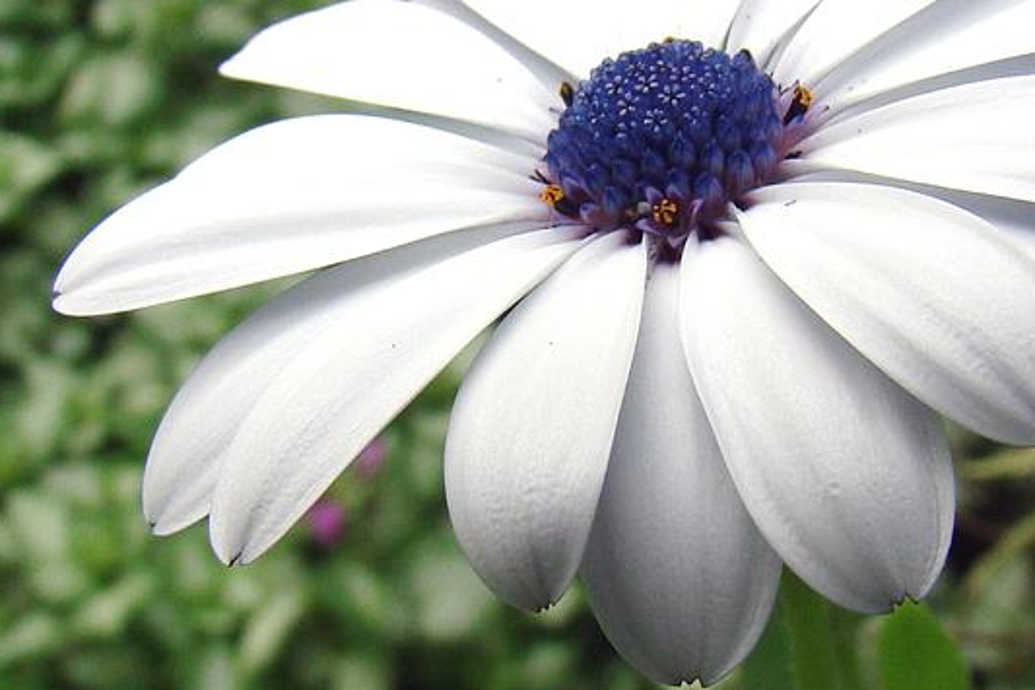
**Question:** how long is the flower disc florets actually, not in the image
**Answer:** 1.5 cm

**Question:** I need the actual distance from the white daisy flower at x=707, y=230 to the flower disc florets at x=667, y=138, not the on-screen one.
**Answer:** 0.5 cm

